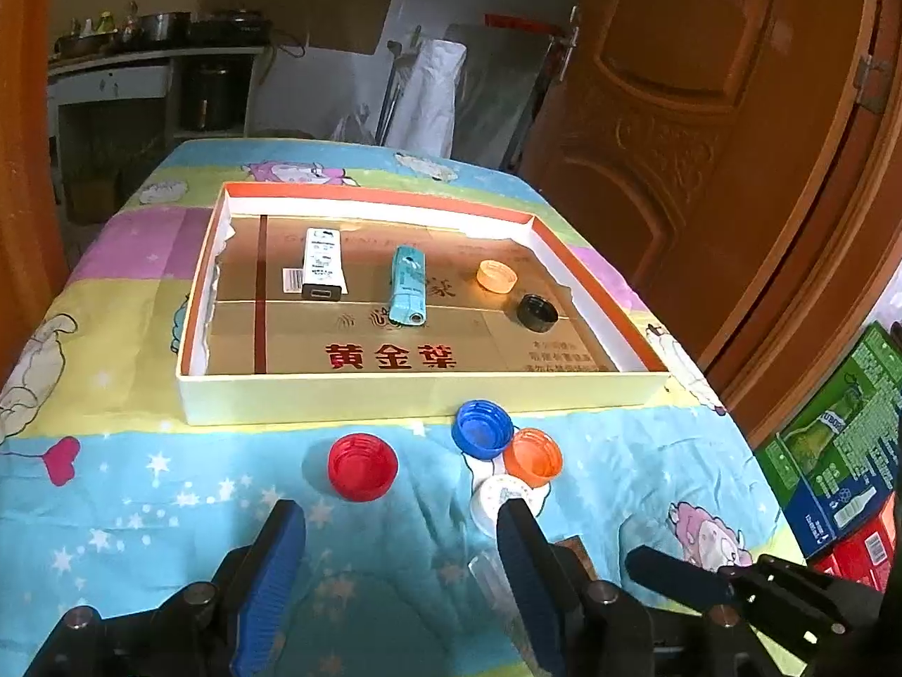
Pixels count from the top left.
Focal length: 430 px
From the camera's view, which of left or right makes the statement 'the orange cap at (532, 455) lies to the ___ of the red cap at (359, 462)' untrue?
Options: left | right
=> left
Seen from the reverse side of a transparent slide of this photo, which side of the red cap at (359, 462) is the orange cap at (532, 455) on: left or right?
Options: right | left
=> left
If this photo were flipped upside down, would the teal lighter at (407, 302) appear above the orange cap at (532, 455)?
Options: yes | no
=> no
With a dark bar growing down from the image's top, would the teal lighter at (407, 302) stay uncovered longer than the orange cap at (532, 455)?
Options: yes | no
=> no
